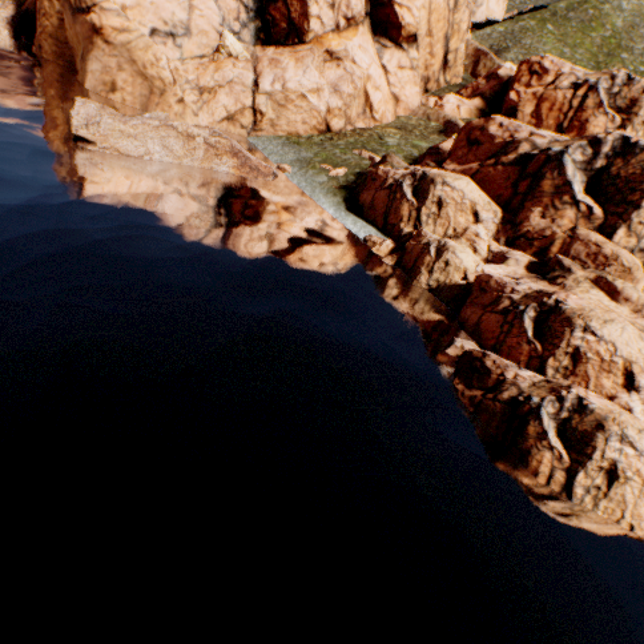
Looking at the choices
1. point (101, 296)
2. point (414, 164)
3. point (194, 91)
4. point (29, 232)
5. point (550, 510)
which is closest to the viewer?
point (550, 510)

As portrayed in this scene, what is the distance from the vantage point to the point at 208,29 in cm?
4160

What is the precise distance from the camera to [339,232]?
25.4 meters

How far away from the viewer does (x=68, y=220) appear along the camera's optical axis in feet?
52.9

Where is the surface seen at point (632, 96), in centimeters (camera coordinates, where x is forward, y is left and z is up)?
(4320, -2948, 2147)

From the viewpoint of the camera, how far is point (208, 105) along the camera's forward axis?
3813 cm

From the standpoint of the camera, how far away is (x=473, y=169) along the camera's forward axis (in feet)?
90.3

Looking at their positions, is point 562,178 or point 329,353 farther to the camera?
point 562,178

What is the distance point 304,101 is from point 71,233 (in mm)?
29896

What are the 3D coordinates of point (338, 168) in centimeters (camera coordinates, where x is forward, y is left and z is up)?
(3343, -119, 1186)

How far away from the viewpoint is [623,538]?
1196 centimetres

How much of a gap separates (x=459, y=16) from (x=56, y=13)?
4269 centimetres

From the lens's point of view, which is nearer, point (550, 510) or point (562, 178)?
point (550, 510)

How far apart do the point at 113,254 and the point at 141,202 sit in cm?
562

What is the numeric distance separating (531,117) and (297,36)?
25.5 metres

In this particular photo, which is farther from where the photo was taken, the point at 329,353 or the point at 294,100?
the point at 294,100

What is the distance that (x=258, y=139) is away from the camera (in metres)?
38.6

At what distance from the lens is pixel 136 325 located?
12400mm

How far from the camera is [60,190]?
1796 cm

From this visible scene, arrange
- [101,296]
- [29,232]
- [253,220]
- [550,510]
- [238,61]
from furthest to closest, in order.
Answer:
[238,61] → [253,220] → [29,232] → [101,296] → [550,510]

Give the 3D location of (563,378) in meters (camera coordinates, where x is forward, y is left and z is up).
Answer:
(16.73, -9.12, -2.17)

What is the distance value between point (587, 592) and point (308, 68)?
43.1m

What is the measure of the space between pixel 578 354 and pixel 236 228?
15577mm
